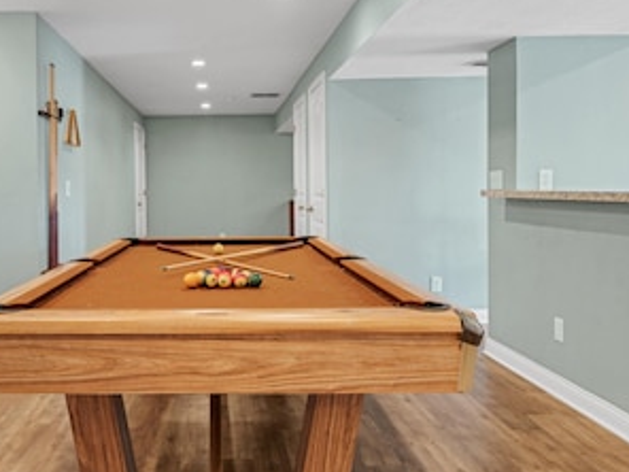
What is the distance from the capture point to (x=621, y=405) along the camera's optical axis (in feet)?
9.84

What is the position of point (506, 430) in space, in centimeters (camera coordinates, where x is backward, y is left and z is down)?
(-294, -82, 86)

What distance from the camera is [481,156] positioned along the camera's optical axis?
527 centimetres

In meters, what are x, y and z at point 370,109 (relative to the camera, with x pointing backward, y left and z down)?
(-4.97, -0.41, -1.04)

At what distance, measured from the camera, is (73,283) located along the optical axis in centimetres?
195

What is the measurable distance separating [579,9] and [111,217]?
4.95 meters

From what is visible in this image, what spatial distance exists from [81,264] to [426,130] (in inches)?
137

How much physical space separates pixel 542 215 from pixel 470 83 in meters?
1.96

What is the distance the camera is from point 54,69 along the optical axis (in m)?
3.95

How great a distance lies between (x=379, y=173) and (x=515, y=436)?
2553 mm

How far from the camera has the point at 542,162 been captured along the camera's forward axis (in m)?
3.83

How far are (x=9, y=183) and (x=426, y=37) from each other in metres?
2.73

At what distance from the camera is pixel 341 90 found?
4983 mm

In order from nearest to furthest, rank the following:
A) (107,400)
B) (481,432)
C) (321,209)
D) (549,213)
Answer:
(107,400), (481,432), (549,213), (321,209)

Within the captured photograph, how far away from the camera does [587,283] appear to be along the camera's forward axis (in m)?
3.25

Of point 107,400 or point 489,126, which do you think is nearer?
point 107,400

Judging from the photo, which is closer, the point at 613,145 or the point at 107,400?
the point at 107,400

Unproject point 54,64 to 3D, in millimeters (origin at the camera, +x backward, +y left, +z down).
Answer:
(-4005, 1886, -1238)

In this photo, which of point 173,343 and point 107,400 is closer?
point 173,343

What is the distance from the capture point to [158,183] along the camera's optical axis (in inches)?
358

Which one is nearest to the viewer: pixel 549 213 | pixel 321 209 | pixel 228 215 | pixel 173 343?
pixel 173 343

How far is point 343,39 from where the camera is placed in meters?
4.23

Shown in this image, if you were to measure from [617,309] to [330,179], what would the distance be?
2.37 meters
